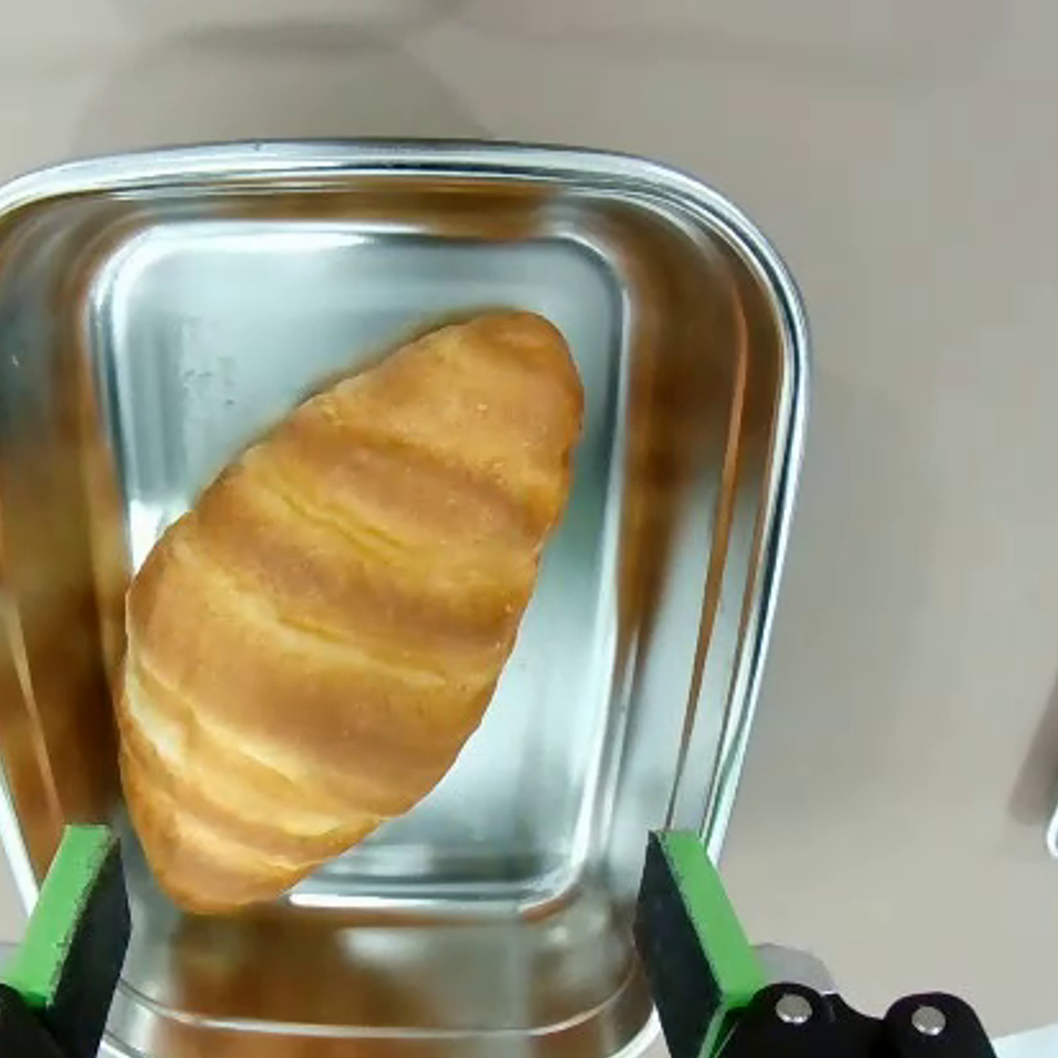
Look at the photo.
Can you tell how far the shiny rectangular steel container is from the camera?
A: 14 cm
B: 8 cm
A
What's the golden-brown ridged bread roll's width?
A: 12 cm
B: 6 cm
C: 3 cm
B
What's the 3D distance the golden-brown ridged bread roll at pixel (349, 605) to the shiny rectangular steel container at pixel (708, 426)?
A: 6 cm
B: 3 cm
A
